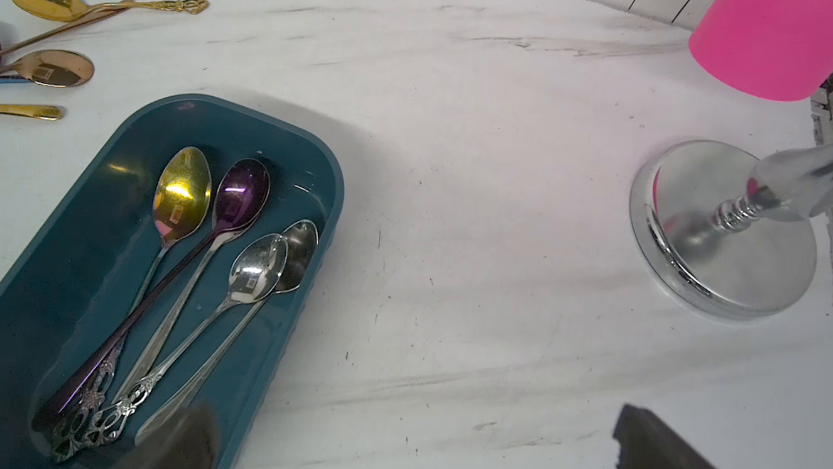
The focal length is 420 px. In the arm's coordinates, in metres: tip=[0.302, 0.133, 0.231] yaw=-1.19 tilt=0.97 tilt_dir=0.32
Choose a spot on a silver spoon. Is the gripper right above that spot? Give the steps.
Silver spoon: pixel (299, 236)
Going straight down, the gripper lands at: (385, 437)
Offset right in the picture ≈ -0.070 m
Offset up in the picture ≈ 0.121 m
Picture right, in the arm's axes = (cos(yaw), sin(yaw)) = (cos(-1.19), sin(-1.19)) = (0.372, -0.928)
Picture up, in the arm's axes = (-sin(yaw), cos(yaw)) = (0.928, 0.372)
Move = offset right × picture right + offset up × picture up = -0.070 × (0.372, -0.928) + 0.121 × (0.928, 0.372) = (0.086, 0.110) m
Target = tip + move = (0.302, 0.133) + (0.086, 0.110) = (0.388, 0.243) m
Distance to move = √(0.086² + 0.110²) = 0.140 m
Lined up (within 0.02 m)? 0.140 ≥ 0.02, so no
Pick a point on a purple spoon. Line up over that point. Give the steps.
Purple spoon: pixel (245, 186)
Going straight down, the gripper lands at: (385, 437)
Offset right in the picture ≈ -0.114 m
Offset up in the picture ≈ 0.153 m
Picture right, in the arm's axes = (cos(yaw), sin(yaw)) = (cos(-1.19), sin(-1.19)) = (0.372, -0.928)
Picture up, in the arm's axes = (-sin(yaw), cos(yaw)) = (0.928, 0.372)
Move = offset right × picture right + offset up × picture up = -0.114 × (0.372, -0.928) + 0.153 × (0.928, 0.372) = (0.100, 0.163) m
Target = tip + move = (0.302, 0.133) + (0.100, 0.163) = (0.402, 0.296) m
Distance to move = √(0.100² + 0.163²) = 0.191 m
Lined up to begin with (within 0.02 m)? 0.191 ≥ 0.02, so no
